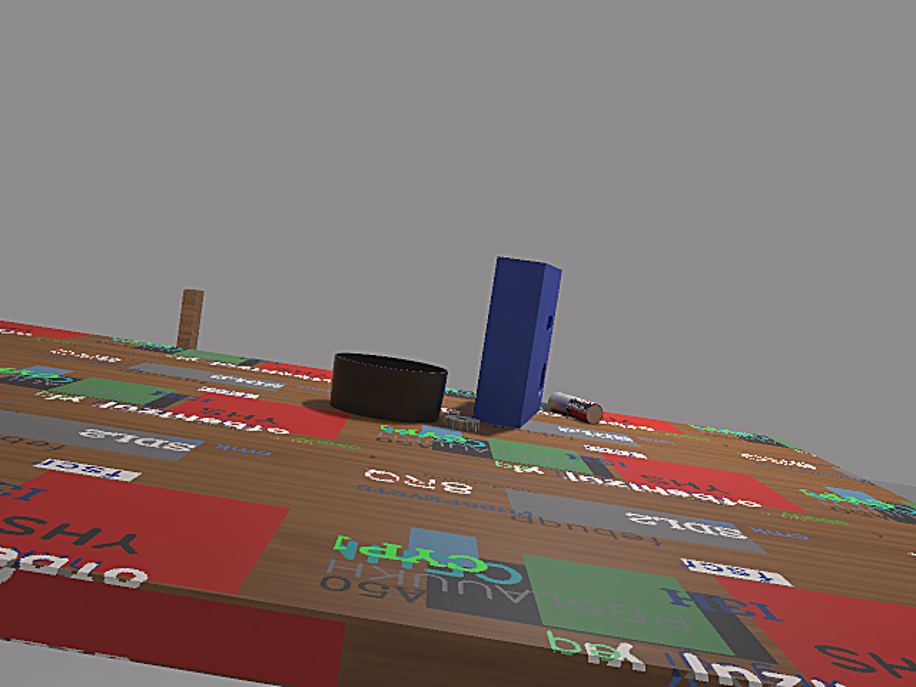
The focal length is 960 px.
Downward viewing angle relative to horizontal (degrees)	4
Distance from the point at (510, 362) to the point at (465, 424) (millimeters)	93
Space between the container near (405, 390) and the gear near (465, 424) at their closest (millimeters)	8
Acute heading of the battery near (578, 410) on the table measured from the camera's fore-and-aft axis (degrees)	28
